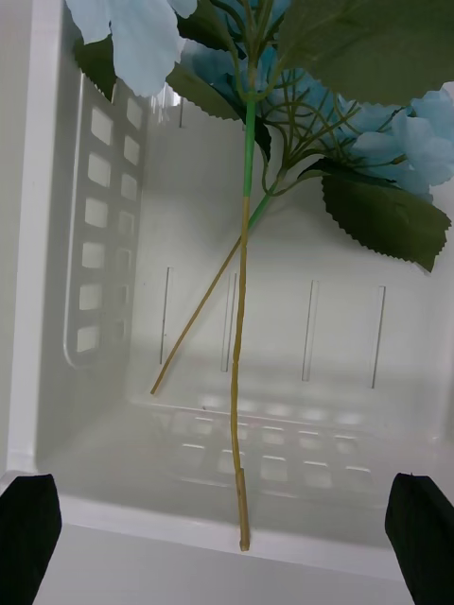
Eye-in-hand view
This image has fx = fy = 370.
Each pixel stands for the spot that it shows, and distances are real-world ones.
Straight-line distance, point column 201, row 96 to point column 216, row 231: 3.5 inches.
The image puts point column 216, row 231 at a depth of 10.8 inches.
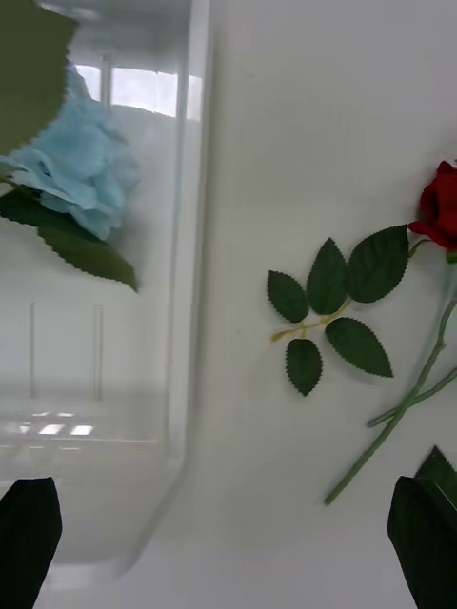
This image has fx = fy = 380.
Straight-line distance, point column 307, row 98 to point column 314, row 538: 14.6 inches.
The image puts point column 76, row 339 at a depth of 11.2 inches.
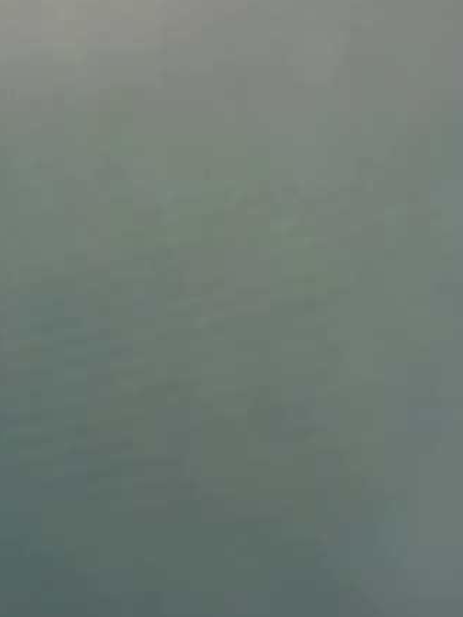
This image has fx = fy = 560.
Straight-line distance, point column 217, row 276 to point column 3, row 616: 3.0 inches.
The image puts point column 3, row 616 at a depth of 3.9 inches.
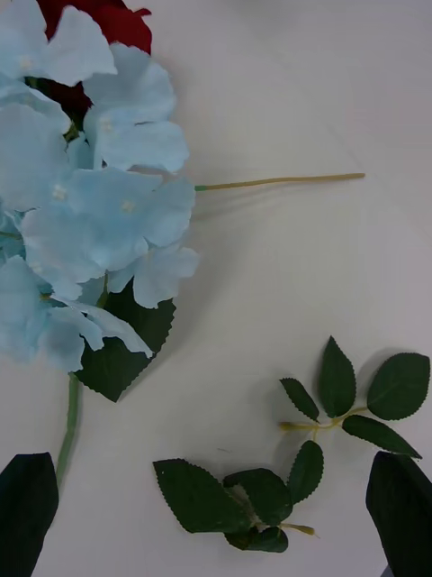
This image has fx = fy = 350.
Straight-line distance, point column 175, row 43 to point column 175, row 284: 7.1 inches.
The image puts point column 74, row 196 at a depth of 4.8 inches.
